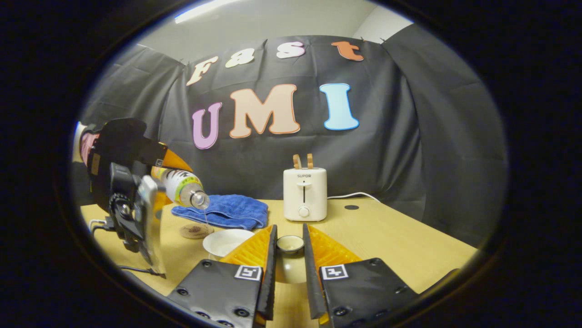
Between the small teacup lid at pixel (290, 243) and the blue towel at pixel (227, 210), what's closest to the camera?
The small teacup lid

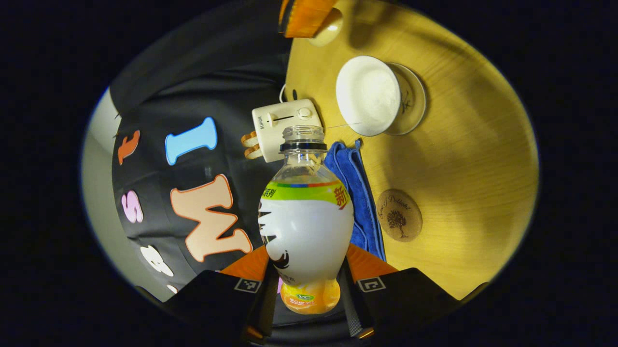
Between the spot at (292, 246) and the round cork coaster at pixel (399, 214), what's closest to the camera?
The spot at (292, 246)

